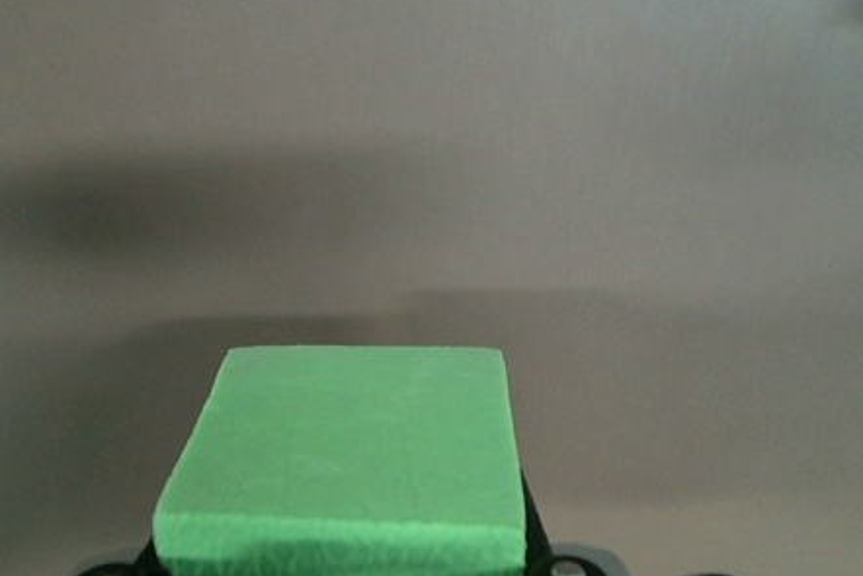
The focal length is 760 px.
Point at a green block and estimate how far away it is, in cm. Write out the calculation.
Pixel: (338, 514)
Edge pixels: (155, 518), (524, 518)
Span in the image = 524 - 155 = 369 px
Actual span ~ 5.5 cm
Depth = focal length * actual span / span in the image = 760 * 5.5 / 369 = 11.3 cm
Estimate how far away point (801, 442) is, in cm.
23.6
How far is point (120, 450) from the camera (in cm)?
24.6
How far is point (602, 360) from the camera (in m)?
0.234
